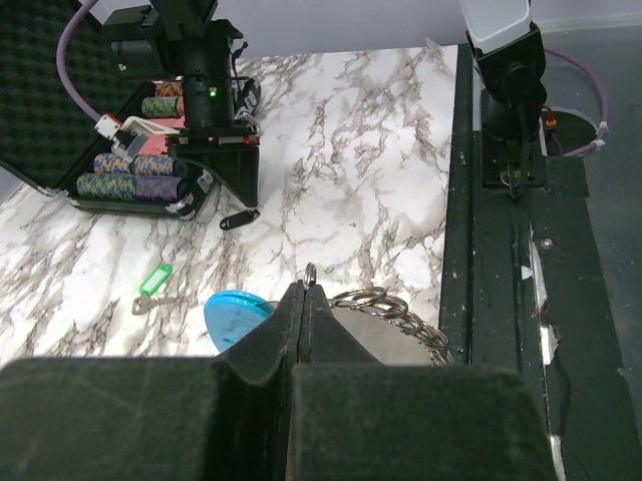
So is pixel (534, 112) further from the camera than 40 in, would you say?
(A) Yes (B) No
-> B
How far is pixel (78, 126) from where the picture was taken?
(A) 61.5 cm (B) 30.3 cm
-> A
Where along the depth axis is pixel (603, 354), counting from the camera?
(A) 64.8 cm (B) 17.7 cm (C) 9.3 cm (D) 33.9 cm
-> D
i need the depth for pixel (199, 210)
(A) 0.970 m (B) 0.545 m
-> B
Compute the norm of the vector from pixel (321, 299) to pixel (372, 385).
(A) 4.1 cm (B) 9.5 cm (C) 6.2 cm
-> B
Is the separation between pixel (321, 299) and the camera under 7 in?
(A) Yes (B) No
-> A
